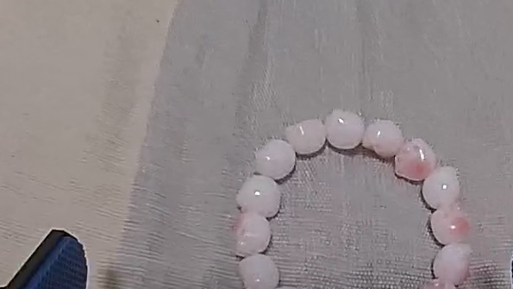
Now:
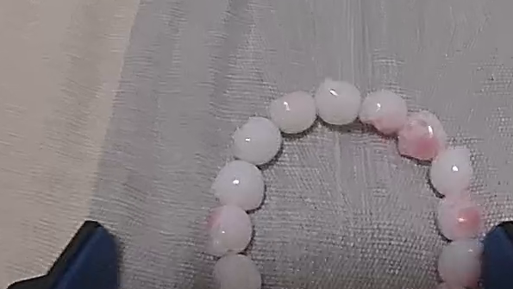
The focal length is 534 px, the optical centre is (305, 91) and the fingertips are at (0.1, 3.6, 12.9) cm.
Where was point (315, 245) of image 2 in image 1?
[324, 247]
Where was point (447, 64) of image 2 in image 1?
[436, 98]
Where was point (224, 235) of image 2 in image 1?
[248, 237]
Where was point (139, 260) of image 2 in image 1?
[170, 259]
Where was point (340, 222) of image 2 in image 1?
[345, 228]
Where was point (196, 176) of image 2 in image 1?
[221, 188]
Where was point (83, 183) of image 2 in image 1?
[121, 193]
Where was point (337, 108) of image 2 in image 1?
[343, 134]
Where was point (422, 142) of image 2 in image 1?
[414, 165]
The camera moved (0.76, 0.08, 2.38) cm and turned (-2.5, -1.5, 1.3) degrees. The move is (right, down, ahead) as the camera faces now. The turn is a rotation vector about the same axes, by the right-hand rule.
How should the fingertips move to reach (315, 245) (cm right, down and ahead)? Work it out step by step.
Same point in image 1: (324, 247)
Lens distortion: small
With the camera's turn undone = (324, 247) rotated by (2.5, 1.5, -1.3) degrees = (341, 222)
Parallax in x = 341 - 315 = 26 px
Pixels from centre = 341 - 305 = 36 px
Depth = (focal length · move right - pixels from centre · move ahead) / parallax = (534 · 0.76 - 36 · 2.38) / 26 = (405.84 - 85.68) / 26 = 320.16 / 26 = 12.3 cm
Right of the camera ≈ 0.2 cm
Down from the camera ≈ 3.7 cm
From the fingertips = (right, down, depth) - fingertips = (0.2, 3.7, 12.3) - (0.1, 3.6, 12.9) = (0.1, 0.1, -0.6) cm
Between the fingers? yes
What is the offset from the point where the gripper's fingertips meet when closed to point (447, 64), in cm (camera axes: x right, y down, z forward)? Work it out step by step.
Same point in image 1: (436, 98)
Lens distortion: small
With the camera's turn undone = (436, 98) rotated by (2.5, 1.5, -1.3) degrees = (451, 72)
Parallax in y = 72 - 64 = 8 px, too small to triangulate
Estimated depth ≈ 15.1 cm
Right of the camera = (x - centre x) · depth / focal length = (447 - 305) · 15.1 / 534 = 4.0 cm
Down from the camera = (y - centre y) · depth / focal length = (64 - 91) · 15.1 / 534 = -0.8 cm
From the fingertips = (right, down, depth) - fingertips = (4.0, -0.8, 15.1) - (0.1, 3.6, 12.9) = (3.9, -4.4, 2.2) cm
Between the fingers? no
